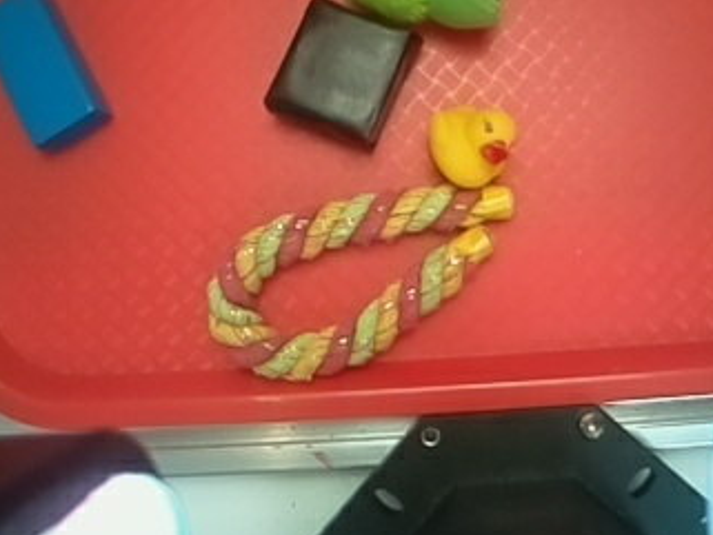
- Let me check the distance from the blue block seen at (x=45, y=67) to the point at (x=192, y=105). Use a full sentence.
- The direct distance between the blue block seen at (x=45, y=67) and the point at (x=192, y=105) works out to 57 millimeters.
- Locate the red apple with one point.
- I'd need a view that shows the red apple, and this one doesn't.
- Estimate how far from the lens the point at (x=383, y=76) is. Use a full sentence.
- The picture puts the point at (x=383, y=76) at a depth of 265 millimeters.
